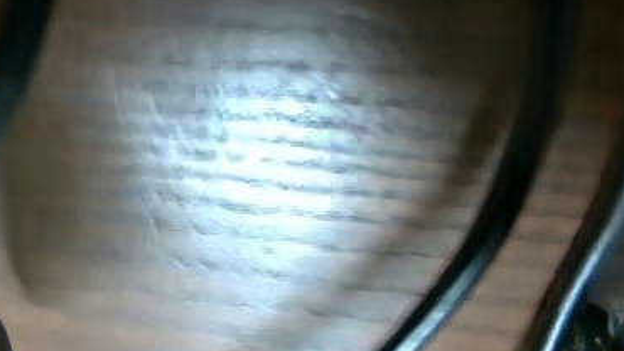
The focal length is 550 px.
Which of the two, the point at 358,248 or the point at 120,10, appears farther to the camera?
the point at 358,248

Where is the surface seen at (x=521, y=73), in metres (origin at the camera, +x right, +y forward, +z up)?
(0.026, 0.070, 0.013)

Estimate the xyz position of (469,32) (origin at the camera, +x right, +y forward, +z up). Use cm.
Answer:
(1.9, 6.7, 1.7)

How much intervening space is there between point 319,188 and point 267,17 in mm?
27

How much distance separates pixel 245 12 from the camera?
0.066m

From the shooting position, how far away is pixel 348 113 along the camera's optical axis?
0.242ft

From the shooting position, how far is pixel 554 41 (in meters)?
0.067

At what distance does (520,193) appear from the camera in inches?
3.21

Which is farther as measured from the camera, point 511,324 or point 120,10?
point 511,324

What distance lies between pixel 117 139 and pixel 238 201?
20mm

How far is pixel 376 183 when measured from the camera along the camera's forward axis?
0.081 m

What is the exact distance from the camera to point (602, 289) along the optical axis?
3.67 inches

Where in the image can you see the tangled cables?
(550, 37)

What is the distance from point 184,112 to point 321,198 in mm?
24

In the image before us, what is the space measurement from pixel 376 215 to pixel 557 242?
28mm

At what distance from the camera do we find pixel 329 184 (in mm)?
81

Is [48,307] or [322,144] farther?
[48,307]

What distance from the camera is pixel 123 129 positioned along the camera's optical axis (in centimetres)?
7.6
